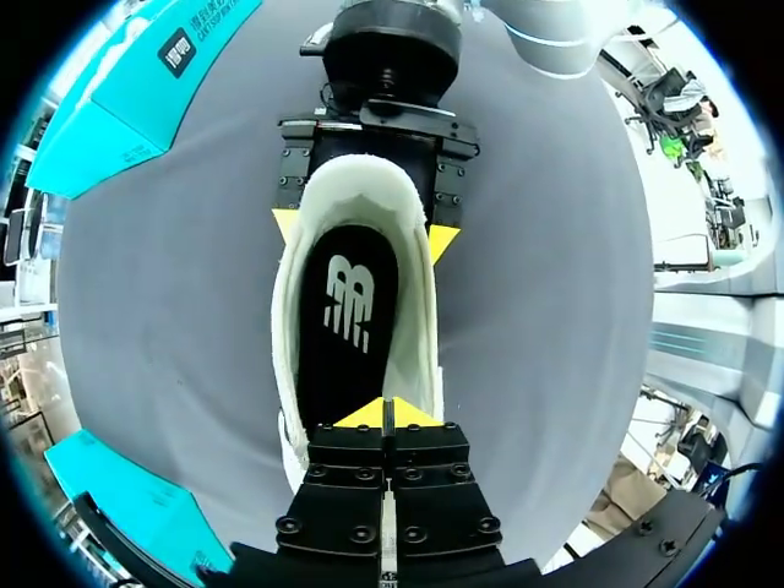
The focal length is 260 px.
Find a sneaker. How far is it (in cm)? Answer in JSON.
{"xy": [355, 337], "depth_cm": 15.6}
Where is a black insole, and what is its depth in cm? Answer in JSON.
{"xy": [349, 276], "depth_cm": 15.3}
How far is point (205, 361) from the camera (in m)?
0.183
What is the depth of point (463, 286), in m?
0.203
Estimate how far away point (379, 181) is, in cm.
8.7
